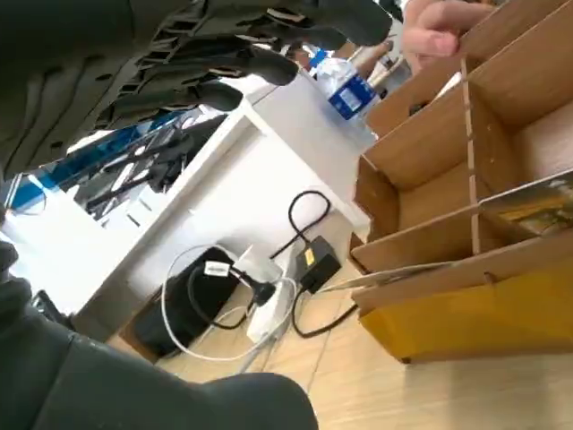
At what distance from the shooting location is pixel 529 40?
0.28m

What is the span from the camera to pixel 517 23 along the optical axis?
29.7 cm

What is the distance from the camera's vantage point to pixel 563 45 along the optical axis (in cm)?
28.0

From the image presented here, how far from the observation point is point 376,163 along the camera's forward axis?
39.6cm

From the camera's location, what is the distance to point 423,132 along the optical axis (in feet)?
1.16
